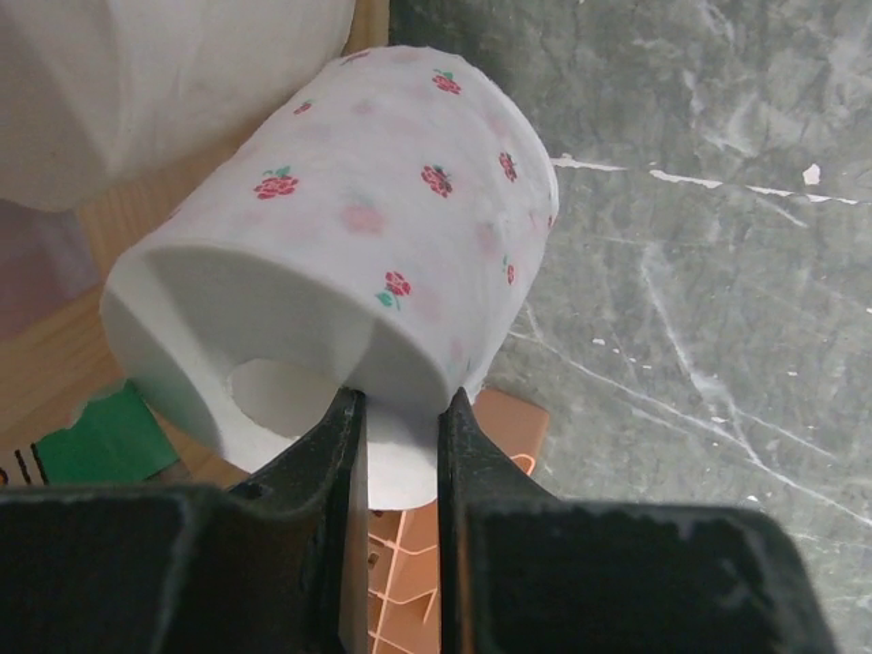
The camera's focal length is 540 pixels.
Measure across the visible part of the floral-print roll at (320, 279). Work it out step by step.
True size ≈ 14.2 cm
Endpoints: (235, 465), (426, 48)
Size in the image = √((426 − 235)² + (465 − 48)²) = 459 px
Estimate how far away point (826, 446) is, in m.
0.290
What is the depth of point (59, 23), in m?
0.116
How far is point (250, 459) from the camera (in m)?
0.163
